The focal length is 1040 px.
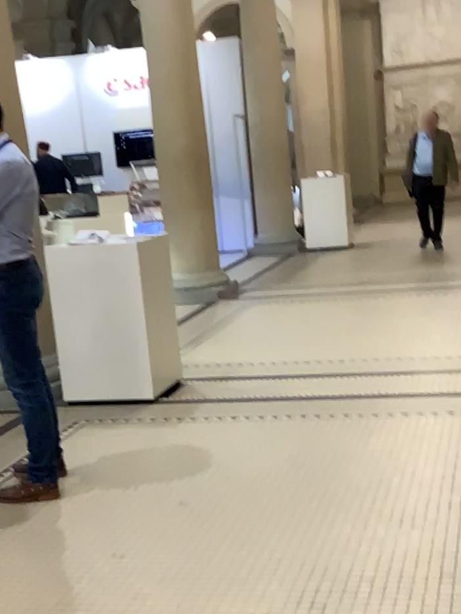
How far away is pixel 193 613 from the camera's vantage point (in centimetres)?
338

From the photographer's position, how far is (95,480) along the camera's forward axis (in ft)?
16.1

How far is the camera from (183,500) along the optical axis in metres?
4.50

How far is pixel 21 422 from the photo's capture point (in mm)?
4760

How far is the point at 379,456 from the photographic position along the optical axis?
15.7 ft
